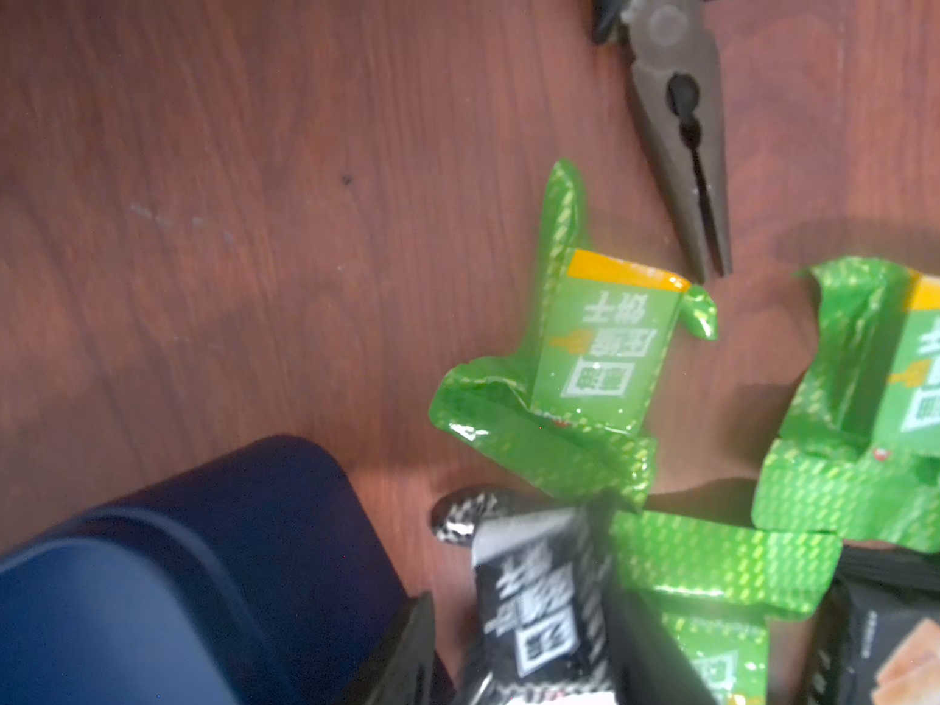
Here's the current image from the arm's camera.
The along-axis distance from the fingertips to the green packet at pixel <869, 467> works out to three centimetres.
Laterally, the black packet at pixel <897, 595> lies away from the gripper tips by eleven centimetres to the right.
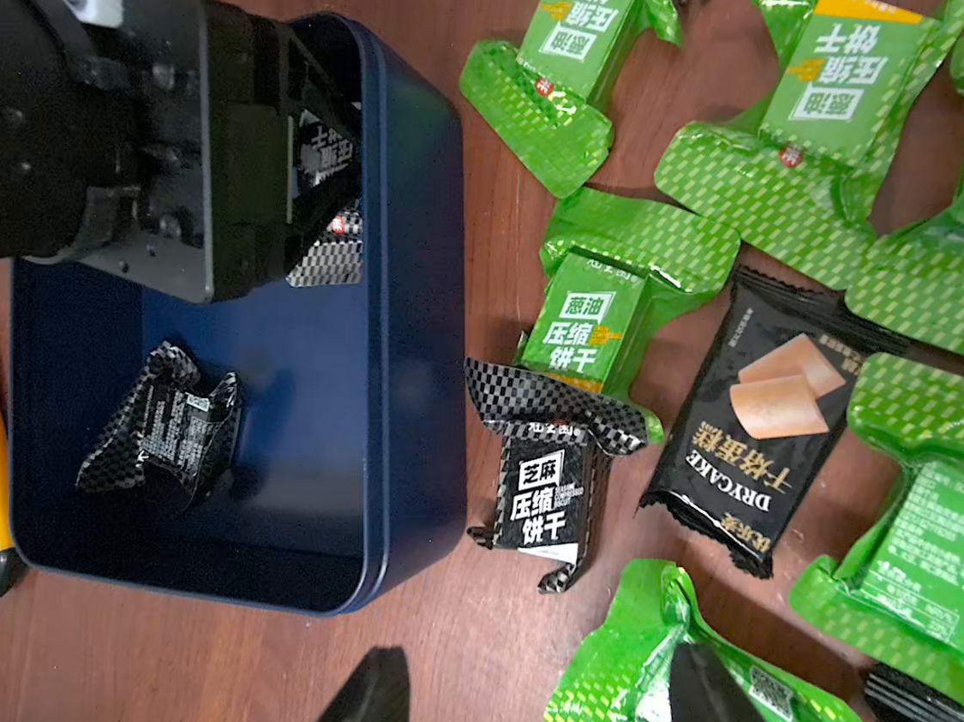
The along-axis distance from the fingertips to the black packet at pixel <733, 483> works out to eight centimetres.
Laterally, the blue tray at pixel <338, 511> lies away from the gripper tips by nine centimetres to the left.
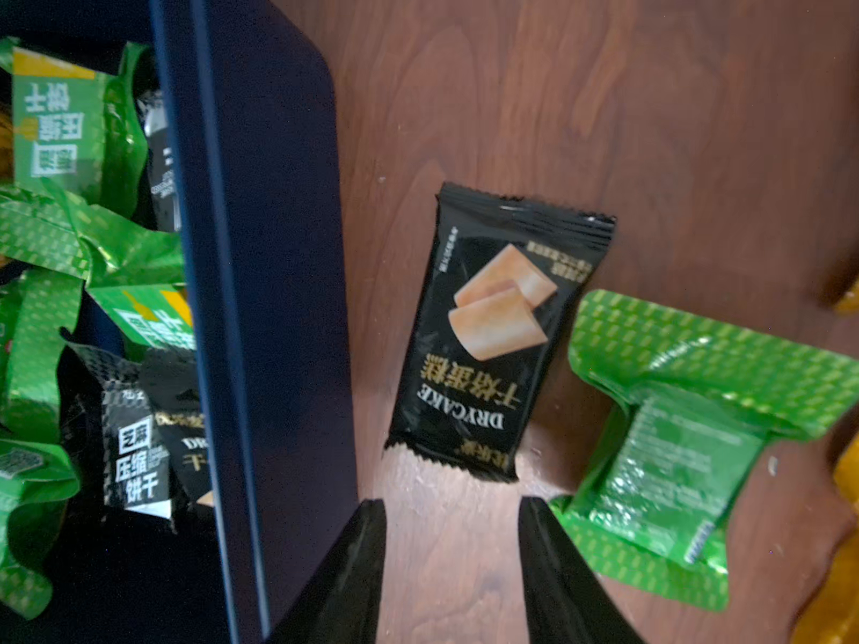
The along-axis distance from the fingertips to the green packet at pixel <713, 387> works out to two centimetres.
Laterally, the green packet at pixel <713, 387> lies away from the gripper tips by seven centimetres to the right.
